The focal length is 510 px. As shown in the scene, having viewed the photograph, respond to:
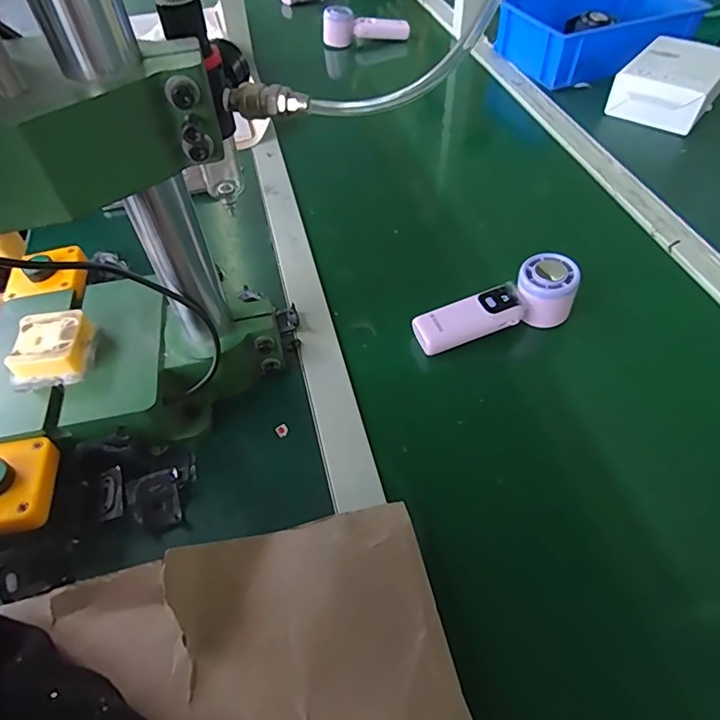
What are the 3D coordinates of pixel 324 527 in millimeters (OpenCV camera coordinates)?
(-27, 126, 381)

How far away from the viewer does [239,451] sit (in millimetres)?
446

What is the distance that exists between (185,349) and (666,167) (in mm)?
687

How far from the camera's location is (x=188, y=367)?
0.436 meters

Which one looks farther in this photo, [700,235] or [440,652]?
[700,235]

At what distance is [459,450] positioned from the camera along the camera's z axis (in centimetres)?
52.3

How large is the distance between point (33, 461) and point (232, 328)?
184 millimetres

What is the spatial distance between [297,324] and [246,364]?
0.268 feet

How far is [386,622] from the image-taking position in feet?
1.111

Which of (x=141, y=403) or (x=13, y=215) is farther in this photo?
(x=141, y=403)

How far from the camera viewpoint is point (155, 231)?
0.352 meters

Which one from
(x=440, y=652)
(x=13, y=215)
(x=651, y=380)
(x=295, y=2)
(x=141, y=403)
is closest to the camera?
(x=13, y=215)

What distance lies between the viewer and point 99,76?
10.90 inches

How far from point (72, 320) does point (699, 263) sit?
2.110 ft

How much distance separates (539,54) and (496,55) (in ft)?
0.348

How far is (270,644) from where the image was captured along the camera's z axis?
338 mm

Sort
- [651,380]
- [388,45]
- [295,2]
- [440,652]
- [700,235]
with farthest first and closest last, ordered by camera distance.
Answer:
[295,2] → [388,45] → [700,235] → [651,380] → [440,652]

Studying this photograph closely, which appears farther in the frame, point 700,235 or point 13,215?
point 700,235

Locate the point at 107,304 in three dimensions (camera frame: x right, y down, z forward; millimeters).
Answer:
(-238, -52, 480)

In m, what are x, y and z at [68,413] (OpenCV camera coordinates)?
(-0.231, 0.043, 0.404)

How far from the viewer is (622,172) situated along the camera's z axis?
2.271ft

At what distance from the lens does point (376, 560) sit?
1.196 feet
